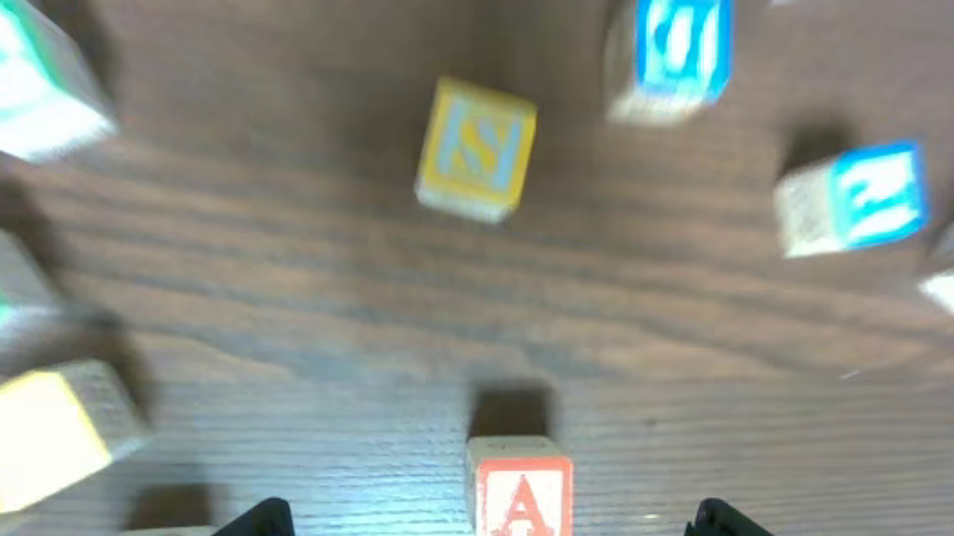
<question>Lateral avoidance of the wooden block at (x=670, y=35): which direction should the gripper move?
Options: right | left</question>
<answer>left</answer>
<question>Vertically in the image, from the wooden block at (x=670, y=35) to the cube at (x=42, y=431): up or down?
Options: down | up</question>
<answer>down</answer>
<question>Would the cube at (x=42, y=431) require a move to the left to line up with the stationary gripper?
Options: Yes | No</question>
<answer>No</answer>
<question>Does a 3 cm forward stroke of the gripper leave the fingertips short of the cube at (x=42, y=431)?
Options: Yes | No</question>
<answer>Yes</answer>
